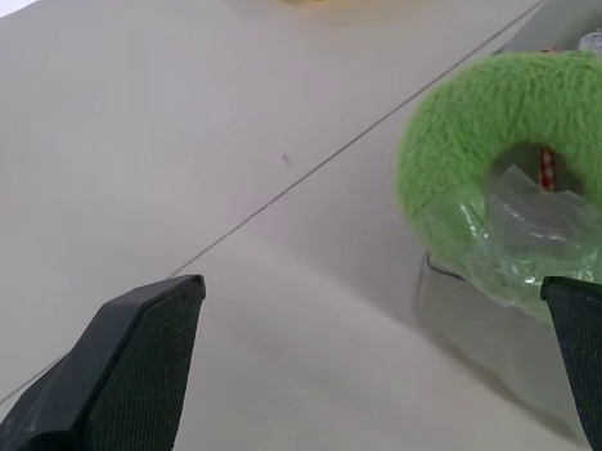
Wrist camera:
Which is further off, the surface at (380, 374) or the surface at (372, 109)?
[A] the surface at (372, 109)
[B] the surface at (380, 374)
A
Which is further off, the surface at (594, 255) or the surface at (309, 274)?
[A] the surface at (309, 274)
[B] the surface at (594, 255)
A
Which is further off, the surface at (355, 140) or the surface at (142, 446)?
[A] the surface at (355, 140)
[B] the surface at (142, 446)
A
distance camera the surface at (313, 348)
[A] 5.6 centimetres
[B] 9.2 centimetres
[C] 15.0 centimetres
[D] 24.5 centimetres
D
Not the pixel distance, the real one: how far is the surface at (142, 446) from the surface at (594, 255)?
[A] 10.3 centimetres
[B] 18.0 centimetres
A
